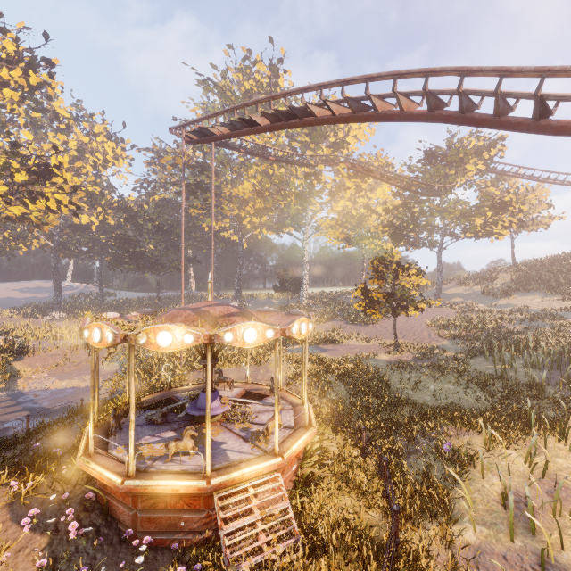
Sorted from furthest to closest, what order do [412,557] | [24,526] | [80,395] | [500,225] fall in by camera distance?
[500,225] → [80,395] → [24,526] → [412,557]

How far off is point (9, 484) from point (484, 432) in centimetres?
1450

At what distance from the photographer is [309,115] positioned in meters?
12.4

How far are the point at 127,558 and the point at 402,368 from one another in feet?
49.4

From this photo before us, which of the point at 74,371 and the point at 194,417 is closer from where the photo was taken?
the point at 194,417

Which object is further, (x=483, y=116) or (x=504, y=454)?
(x=504, y=454)

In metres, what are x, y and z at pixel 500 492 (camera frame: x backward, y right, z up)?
(-8.01, 6.04, -5.79)

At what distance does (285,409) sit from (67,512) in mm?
6995

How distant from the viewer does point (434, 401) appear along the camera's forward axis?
14.2 m

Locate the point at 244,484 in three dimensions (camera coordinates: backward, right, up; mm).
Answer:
(-7660, -1113, -5350)

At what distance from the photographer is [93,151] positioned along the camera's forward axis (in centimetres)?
5100

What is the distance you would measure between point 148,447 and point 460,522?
8837 millimetres

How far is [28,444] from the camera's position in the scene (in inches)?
403

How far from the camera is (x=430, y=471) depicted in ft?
31.1

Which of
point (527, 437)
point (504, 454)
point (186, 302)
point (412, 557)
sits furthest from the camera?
point (186, 302)

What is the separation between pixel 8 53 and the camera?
2659cm

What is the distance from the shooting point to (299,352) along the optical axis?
71.3 ft

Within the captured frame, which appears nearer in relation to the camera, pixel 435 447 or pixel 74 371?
pixel 435 447

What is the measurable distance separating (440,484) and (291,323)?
6933 mm

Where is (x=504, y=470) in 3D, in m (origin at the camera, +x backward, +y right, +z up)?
(-8.61, 6.61, -5.58)

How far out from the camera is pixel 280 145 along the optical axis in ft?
139

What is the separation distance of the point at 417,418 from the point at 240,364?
36.2 ft

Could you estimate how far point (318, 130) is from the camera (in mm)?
39125
